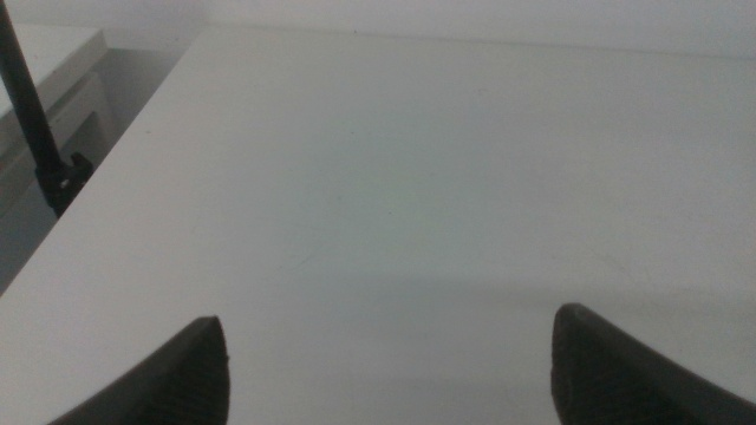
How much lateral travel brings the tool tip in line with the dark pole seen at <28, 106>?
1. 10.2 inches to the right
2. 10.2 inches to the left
2

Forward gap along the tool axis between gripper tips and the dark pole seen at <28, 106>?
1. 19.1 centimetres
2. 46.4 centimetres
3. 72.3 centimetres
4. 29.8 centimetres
4

